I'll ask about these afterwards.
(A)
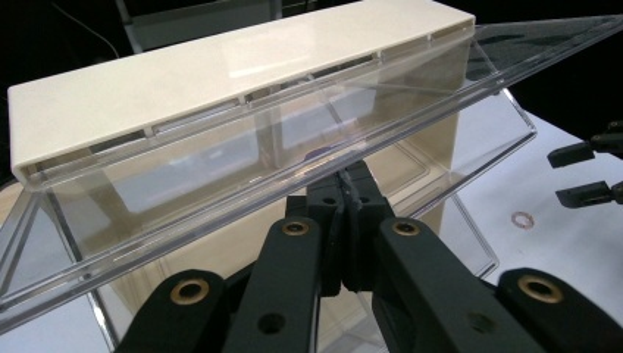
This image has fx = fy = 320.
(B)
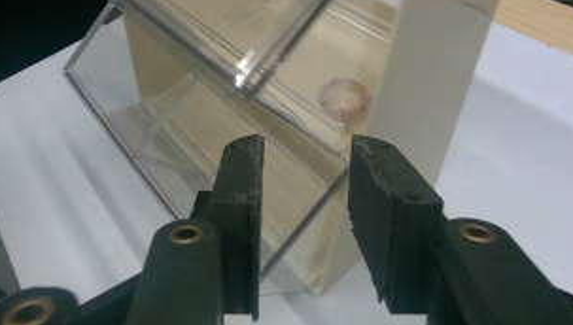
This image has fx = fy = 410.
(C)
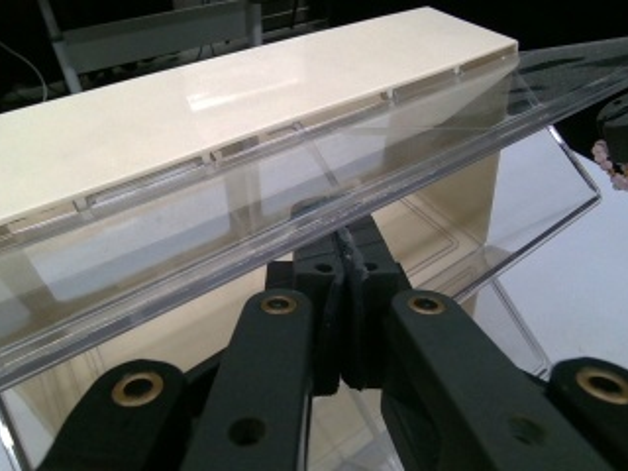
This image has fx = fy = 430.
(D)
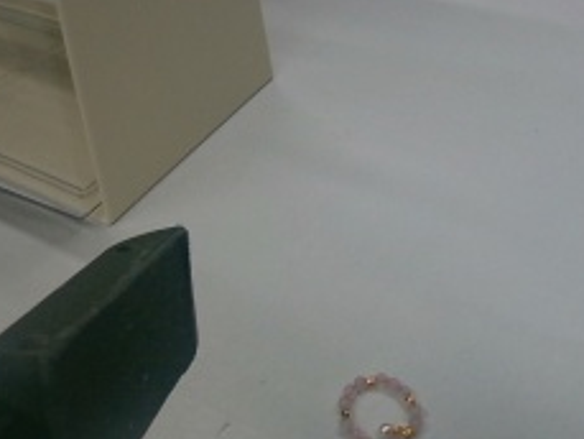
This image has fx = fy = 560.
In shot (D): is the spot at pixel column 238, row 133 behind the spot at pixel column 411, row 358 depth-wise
Yes.
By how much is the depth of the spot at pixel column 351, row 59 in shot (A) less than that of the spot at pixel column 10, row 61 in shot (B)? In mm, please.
966 mm.
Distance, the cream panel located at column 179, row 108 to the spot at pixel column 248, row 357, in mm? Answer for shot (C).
Approx. 133 mm.
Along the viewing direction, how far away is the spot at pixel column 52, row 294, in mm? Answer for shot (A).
Approx. 68 mm.
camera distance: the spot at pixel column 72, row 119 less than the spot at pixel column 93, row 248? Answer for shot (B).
No.
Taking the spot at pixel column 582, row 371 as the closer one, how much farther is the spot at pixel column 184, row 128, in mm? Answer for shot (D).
Approx. 101 mm.
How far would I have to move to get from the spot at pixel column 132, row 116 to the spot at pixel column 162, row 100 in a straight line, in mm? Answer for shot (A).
Approx. 19 mm.
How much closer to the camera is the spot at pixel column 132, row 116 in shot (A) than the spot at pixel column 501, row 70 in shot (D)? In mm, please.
164 mm.
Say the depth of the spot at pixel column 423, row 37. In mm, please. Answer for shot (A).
Approx. 199 mm.
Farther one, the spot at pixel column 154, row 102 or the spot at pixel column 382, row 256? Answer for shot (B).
The spot at pixel column 154, row 102.
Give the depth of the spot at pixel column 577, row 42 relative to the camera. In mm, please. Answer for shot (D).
Approx. 299 mm.
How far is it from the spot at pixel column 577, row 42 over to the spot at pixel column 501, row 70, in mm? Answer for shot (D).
Approx. 56 mm.
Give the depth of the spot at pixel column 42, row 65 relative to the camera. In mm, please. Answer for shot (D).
Approx. 343 mm.
